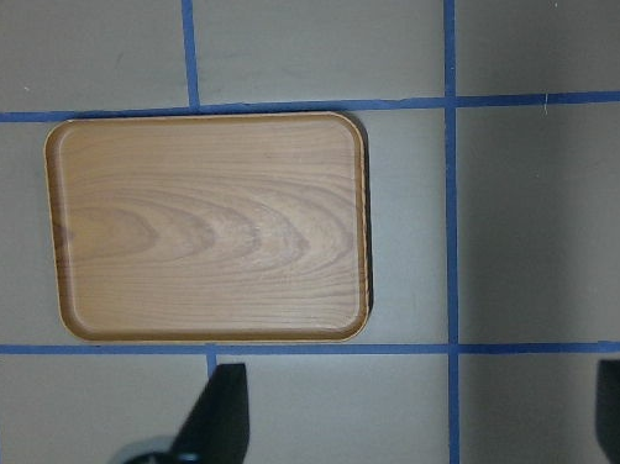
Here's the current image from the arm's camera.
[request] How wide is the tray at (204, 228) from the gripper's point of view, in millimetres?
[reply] Approximately 310 mm.
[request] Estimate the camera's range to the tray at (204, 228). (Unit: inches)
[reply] The tray at (204, 228) sits about 21.9 in away.
